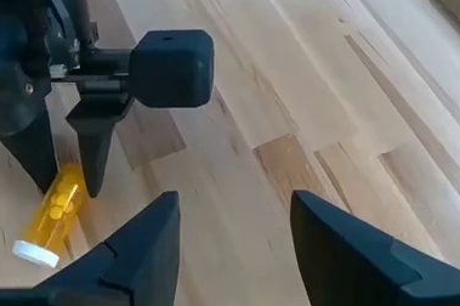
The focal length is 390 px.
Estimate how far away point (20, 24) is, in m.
0.167
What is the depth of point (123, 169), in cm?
27.6
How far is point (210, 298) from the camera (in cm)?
24.4
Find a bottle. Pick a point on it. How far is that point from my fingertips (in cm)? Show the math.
Where the fingertips would meet: at (242, 206), depth ~ 10.9 cm
Bottle: at (57, 197), depth ~ 24.7 cm
Forward = object depth - fingertip depth = 24.7 - 10.9 = 13.8 cm
Right of the fingertips ~ -10.3 cm
Down from the fingertips ~ 1.8 cm
Distance = sqrt(forward**2 + right**2 + down**2) = sqrt(13.8**2 + (-10.3)**2 + 1.8**2) = 17.3 cm
